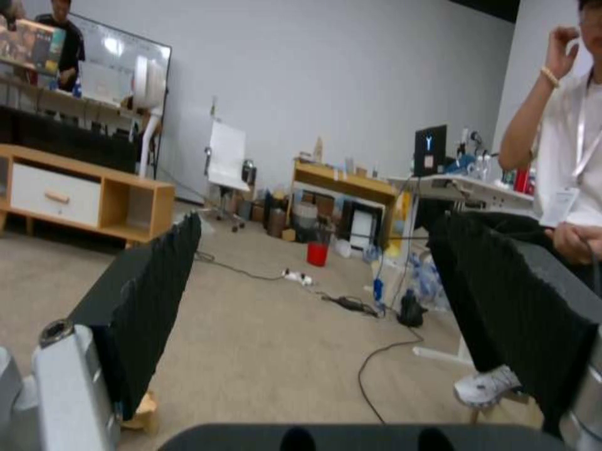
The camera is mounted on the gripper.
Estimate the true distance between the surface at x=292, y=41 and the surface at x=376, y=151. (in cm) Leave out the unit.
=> 182.3
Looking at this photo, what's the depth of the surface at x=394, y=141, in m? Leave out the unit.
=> 4.908
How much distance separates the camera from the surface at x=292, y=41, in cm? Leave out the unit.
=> 461.9
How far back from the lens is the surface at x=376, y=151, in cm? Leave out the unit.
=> 489.5
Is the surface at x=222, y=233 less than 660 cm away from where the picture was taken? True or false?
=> True
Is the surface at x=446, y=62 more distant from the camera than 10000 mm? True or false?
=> False
